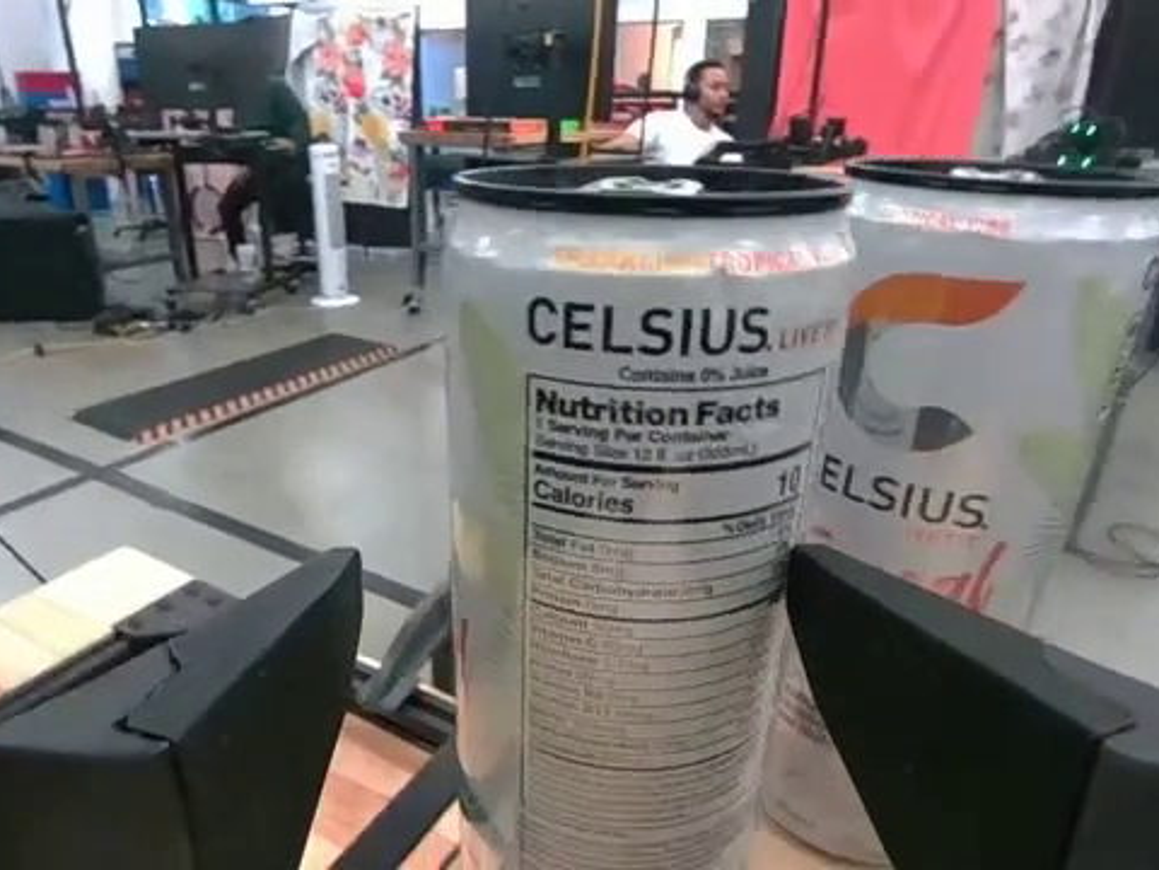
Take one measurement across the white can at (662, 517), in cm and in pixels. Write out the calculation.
Physical size ≈ 4.7 cm
Edge pixels: (452, 517), (798, 517)
Size in the image = 798 - 452 = 346 px
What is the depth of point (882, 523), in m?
0.151
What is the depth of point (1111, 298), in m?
0.128
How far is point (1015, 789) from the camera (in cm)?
6.6
